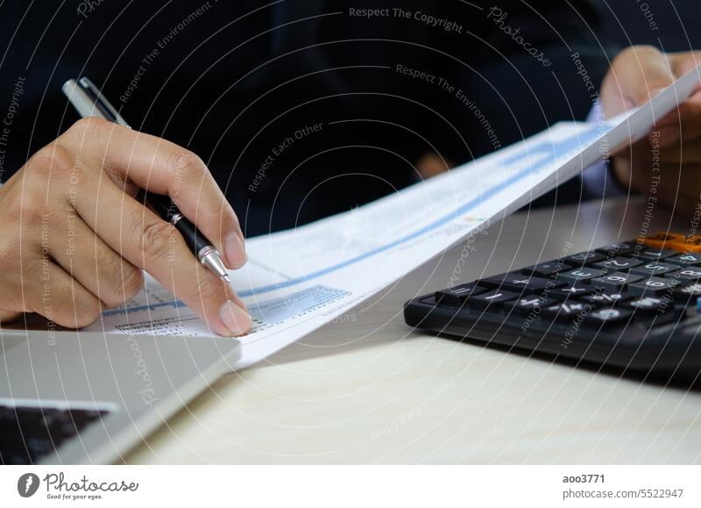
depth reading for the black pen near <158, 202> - 20 in
